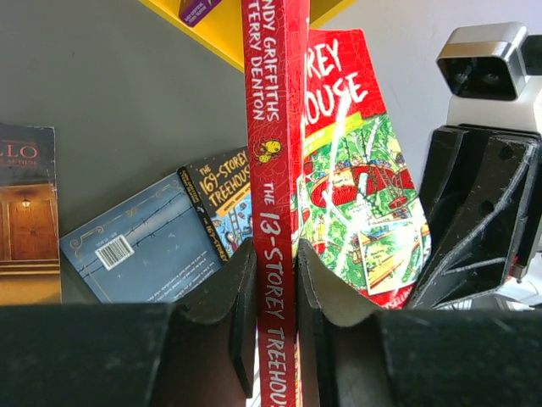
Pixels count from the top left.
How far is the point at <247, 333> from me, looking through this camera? About 92mm
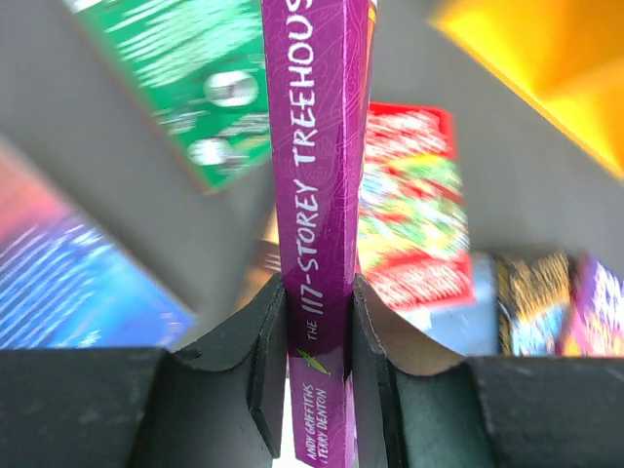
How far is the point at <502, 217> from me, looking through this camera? About 445mm
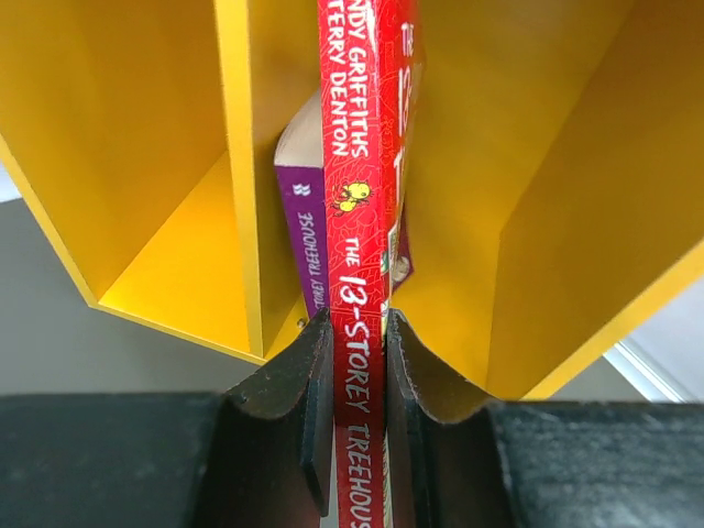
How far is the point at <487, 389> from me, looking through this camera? About 345mm
